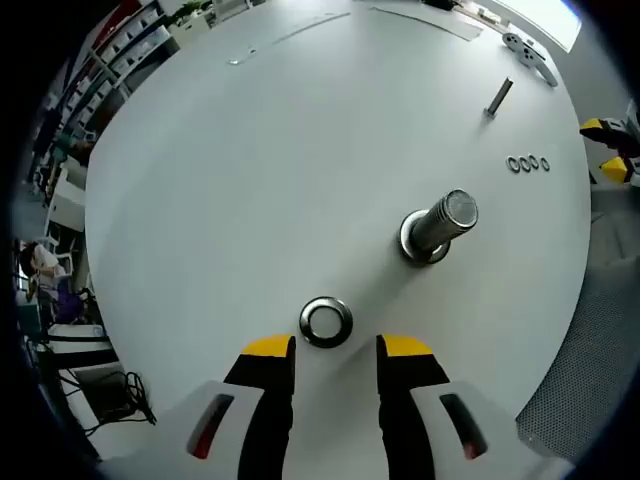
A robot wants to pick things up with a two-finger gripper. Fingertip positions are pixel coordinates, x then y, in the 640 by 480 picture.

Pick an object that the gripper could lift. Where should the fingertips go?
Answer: [[415, 197], [457, 258]]

